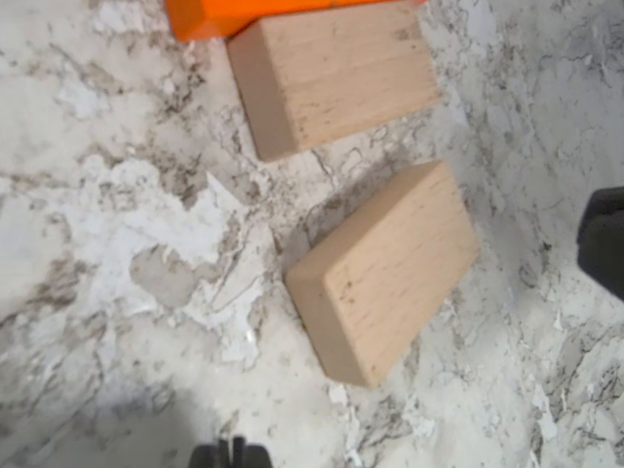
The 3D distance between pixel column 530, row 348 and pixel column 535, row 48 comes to 0.119 metres.
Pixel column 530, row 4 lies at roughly 0.233 metres from the camera.
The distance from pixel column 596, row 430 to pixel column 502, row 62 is 0.145 metres.
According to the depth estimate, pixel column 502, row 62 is 0.209 metres from the camera.
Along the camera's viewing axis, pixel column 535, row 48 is 0.231 metres out.
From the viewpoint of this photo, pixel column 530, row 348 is 0.204 metres away.
